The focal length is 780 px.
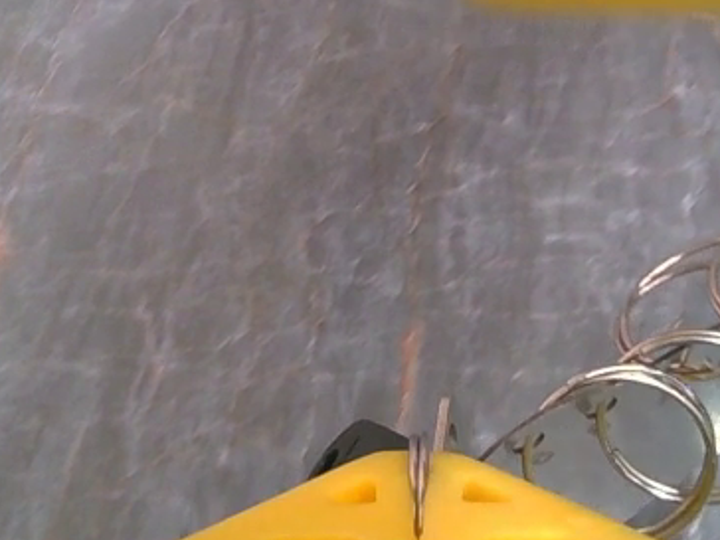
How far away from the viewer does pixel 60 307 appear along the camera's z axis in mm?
287

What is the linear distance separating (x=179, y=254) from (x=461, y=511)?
22.2cm

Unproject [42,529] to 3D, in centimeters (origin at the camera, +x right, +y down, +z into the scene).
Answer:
(-10.0, 8.1, 25.8)

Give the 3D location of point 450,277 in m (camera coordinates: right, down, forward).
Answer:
(0.030, 0.002, 0.255)

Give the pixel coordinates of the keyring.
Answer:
[711,380]

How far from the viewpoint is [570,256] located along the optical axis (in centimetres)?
24.8

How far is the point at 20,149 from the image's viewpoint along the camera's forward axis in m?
0.321

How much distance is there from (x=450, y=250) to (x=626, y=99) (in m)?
0.082

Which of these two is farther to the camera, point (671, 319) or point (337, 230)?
point (337, 230)

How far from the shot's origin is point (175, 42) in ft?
1.061

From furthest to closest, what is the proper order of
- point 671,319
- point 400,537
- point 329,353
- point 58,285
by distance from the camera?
point 58,285, point 329,353, point 671,319, point 400,537

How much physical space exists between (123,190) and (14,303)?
0.184 ft

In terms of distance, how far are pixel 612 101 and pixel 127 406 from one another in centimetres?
19.5

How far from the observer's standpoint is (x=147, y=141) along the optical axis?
307 mm

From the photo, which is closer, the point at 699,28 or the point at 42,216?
the point at 699,28

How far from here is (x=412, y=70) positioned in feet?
0.951

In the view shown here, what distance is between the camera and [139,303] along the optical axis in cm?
28.0

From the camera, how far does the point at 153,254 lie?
0.287 metres
